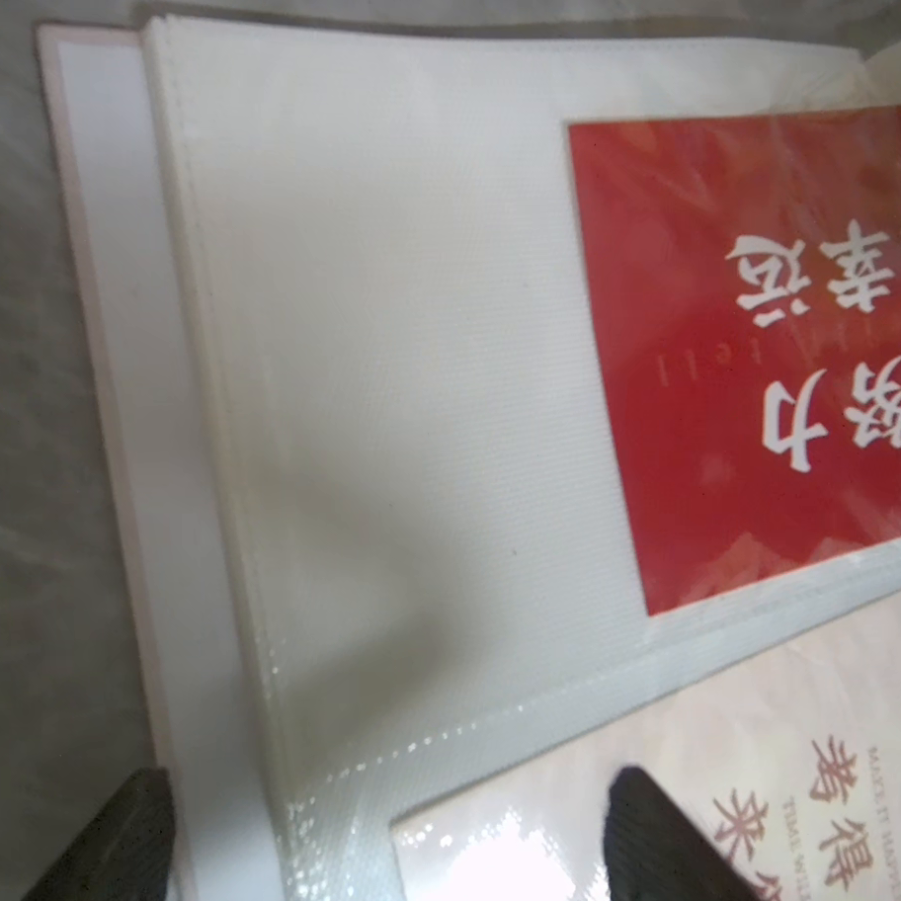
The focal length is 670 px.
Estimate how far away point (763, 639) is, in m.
0.143
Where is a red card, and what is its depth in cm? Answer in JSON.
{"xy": [841, 403], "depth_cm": 15.0}
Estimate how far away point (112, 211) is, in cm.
10.5
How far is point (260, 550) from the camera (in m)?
0.108
